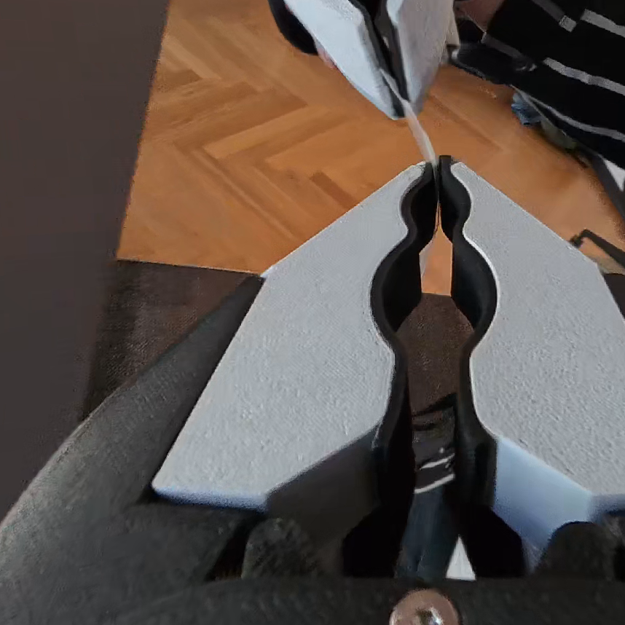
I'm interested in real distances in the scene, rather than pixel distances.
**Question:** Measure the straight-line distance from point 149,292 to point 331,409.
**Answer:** They're about 0.440 meters apart.

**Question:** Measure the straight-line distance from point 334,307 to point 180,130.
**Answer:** They're about 1.968 meters apart.

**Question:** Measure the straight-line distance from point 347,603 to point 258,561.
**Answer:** They're about 0.012 meters apart.

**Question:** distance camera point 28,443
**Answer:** 0.243 meters, roughly.

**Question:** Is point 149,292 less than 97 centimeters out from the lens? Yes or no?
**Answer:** Yes

